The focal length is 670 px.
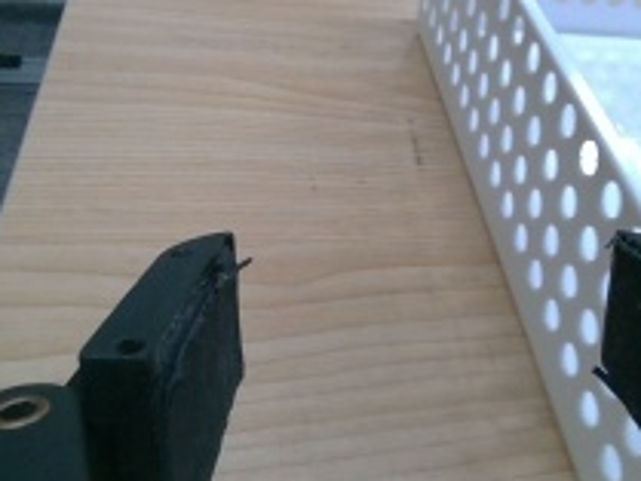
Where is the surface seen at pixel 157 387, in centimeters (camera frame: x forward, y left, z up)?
(6.9, 1.7, -1.5)

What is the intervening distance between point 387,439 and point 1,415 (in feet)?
0.433

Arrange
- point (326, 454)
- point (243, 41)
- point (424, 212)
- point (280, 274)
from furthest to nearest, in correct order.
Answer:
point (243, 41), point (424, 212), point (280, 274), point (326, 454)

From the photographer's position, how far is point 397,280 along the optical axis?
22.2 centimetres

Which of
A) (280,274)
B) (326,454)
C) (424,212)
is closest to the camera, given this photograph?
(326,454)

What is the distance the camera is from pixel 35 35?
4.187 ft

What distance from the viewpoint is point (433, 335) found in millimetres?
208

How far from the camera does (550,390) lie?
0.630 feet

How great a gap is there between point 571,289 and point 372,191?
9.3cm

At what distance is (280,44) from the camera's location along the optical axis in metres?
0.312

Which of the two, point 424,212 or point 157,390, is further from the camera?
point 424,212

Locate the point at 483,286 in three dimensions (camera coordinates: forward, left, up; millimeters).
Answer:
(224, -55, -16)

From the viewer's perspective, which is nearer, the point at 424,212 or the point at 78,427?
the point at 78,427

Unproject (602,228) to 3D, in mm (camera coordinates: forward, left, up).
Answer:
(156, -68, 3)

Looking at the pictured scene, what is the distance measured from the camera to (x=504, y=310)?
0.217 metres

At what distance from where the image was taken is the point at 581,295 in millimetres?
171

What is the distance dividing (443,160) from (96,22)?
0.556ft

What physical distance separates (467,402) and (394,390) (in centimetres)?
2.2

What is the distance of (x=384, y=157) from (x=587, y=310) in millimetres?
116

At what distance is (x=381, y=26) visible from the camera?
0.331 meters

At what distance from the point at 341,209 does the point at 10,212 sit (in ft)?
0.365

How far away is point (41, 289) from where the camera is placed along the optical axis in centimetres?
20.6

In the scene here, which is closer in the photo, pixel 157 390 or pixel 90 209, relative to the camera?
pixel 157 390
